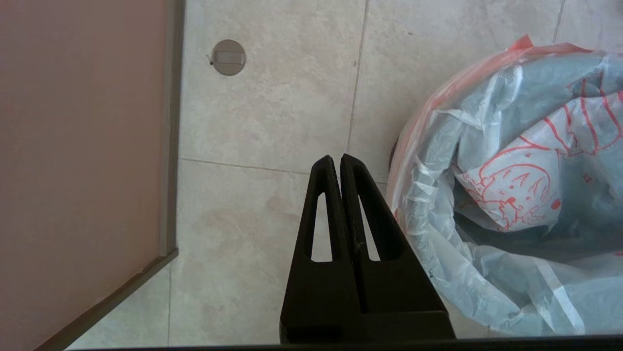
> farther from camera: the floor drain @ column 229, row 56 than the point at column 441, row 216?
yes
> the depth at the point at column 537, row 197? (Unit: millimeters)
around 321 mm
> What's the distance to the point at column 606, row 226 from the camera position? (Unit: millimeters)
around 317 mm
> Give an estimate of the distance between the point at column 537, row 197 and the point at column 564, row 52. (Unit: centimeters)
around 13.8 cm
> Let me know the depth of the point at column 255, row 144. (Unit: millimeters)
around 568 mm
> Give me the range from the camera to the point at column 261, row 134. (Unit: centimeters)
around 56.5 cm
